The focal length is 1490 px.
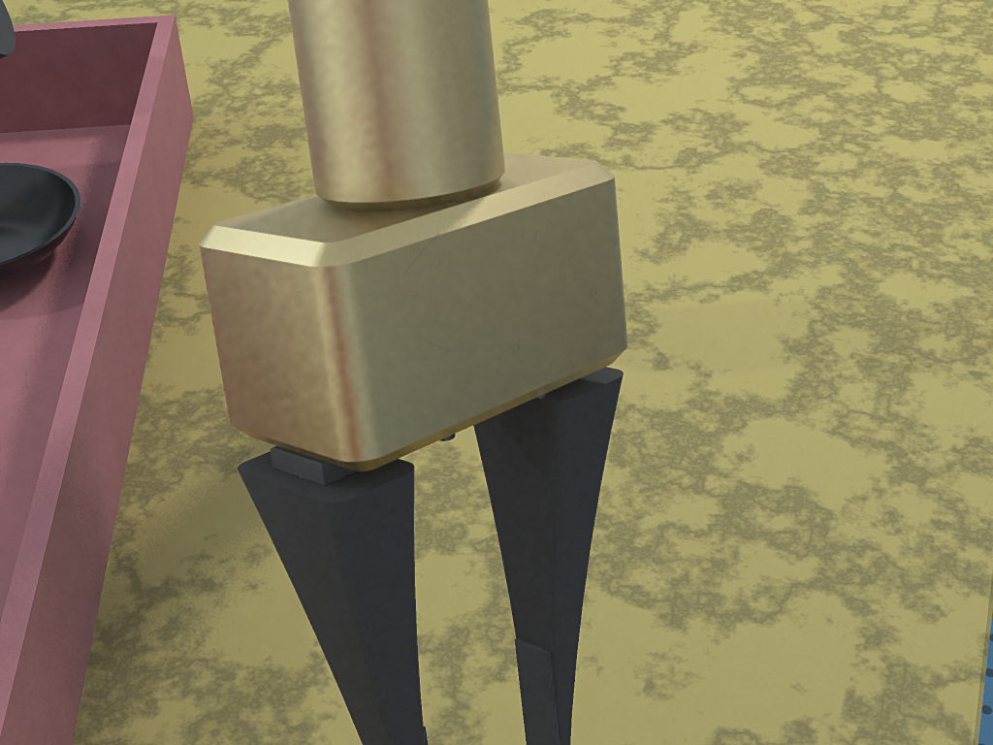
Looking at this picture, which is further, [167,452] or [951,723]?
[167,452]

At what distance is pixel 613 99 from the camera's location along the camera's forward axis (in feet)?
3.348

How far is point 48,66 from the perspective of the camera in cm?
98.1

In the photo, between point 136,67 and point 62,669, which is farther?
point 136,67

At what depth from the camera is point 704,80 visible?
103.8 centimetres

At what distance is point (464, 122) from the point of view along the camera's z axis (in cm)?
35.5

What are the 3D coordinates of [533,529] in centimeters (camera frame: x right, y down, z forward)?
(1.1, 4.5, 42.4)

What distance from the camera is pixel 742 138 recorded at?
0.971m

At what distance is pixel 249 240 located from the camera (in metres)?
0.352

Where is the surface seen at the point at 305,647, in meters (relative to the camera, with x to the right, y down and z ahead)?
(-0.081, 0.117, 0.636)

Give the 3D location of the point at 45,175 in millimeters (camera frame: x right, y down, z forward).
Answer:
(-275, -120, 907)

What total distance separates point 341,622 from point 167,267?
53.5 centimetres

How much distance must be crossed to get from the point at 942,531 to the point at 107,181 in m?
0.562

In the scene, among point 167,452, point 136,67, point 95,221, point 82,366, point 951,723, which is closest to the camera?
point 951,723

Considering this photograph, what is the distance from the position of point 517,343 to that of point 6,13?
2.079ft

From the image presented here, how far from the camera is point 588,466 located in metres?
0.418

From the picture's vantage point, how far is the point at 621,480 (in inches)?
28.05

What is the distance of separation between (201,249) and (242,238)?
0.052ft

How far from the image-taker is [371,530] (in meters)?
0.361

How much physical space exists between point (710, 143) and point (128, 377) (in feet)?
1.369

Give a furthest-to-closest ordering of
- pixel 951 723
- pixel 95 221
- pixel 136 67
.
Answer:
1. pixel 136 67
2. pixel 95 221
3. pixel 951 723

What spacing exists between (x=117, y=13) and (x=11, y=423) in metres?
0.511

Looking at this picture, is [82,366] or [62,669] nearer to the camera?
[62,669]
